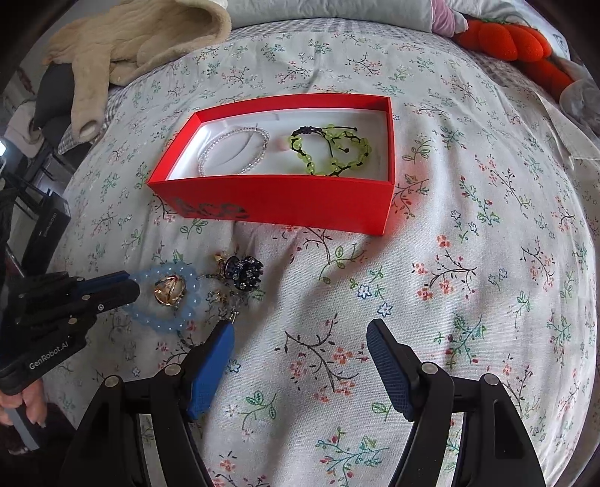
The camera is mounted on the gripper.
Of the red box at pixel (277, 200) and the point at (438, 436), the more remote from the camera is the red box at pixel (277, 200).
Seen from the camera, of the point at (257, 301) and the point at (333, 430) the further one is the point at (257, 301).
Seen from the camera, the point at (307, 222) lies at a depth of 6.3 in.
Going straight from the red box at pixel (277, 200) to the point at (257, 301) covers 2.6 in.
The camera sees the point at (153, 231) at a depth of 7.6 in.
In the real scene, the point at (210, 253) and the point at (153, 231) are separated by 3.0 in, point to point.
